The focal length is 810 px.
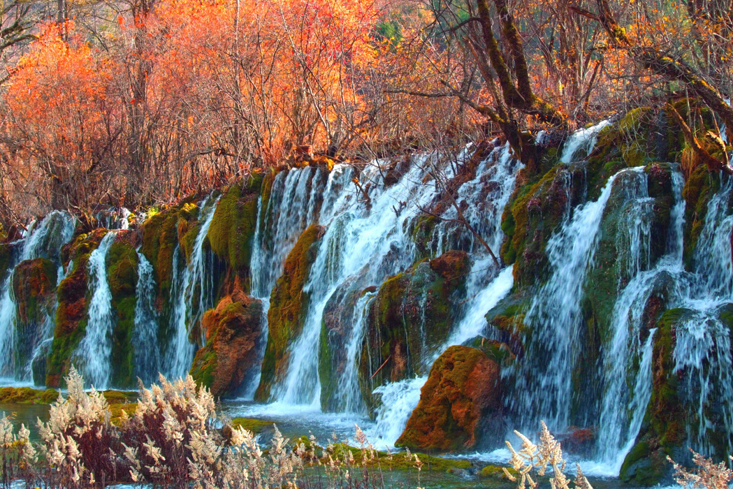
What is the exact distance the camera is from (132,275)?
18401mm

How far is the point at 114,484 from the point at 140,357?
11.2 m

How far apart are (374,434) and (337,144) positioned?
984cm

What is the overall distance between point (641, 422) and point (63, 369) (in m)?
13.1

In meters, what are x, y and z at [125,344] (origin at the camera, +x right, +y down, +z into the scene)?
(-5.28, 2.20, 17.74)

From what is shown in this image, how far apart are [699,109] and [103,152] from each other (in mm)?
18203

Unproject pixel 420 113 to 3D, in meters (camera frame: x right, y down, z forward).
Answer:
(0.93, -2.26, 14.01)

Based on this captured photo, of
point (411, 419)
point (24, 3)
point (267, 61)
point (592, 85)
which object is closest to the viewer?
point (411, 419)

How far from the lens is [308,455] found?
7877 mm

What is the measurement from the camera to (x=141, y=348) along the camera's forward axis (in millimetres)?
17682

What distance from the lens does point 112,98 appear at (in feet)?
78.1

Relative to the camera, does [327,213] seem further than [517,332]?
Yes

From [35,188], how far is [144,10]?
7.29m

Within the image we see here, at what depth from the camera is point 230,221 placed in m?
17.0

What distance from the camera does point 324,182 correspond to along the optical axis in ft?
54.2

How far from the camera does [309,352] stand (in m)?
13.4

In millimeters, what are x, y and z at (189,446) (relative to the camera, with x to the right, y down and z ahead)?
(-1195, 1367, 5480)

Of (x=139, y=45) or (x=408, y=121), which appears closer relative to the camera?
(x=408, y=121)

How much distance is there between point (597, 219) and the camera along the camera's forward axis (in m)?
9.85

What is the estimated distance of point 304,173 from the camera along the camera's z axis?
16801 mm

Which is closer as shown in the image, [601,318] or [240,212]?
[601,318]

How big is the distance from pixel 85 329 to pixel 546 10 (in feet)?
38.4

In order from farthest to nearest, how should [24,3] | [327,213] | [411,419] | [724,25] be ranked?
[24,3] > [327,213] > [411,419] > [724,25]
